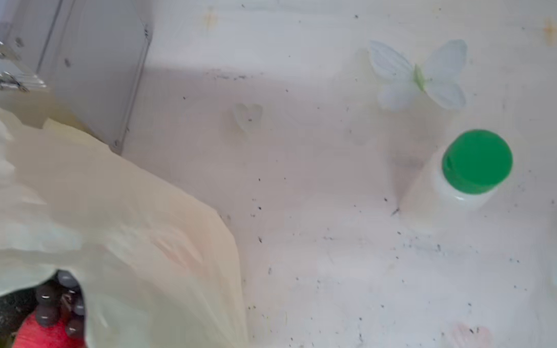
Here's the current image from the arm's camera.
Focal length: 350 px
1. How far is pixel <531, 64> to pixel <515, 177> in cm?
12.4cm
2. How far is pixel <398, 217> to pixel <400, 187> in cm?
3.0cm
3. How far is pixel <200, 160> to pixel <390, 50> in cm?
24.0cm
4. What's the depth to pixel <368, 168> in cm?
36.1cm
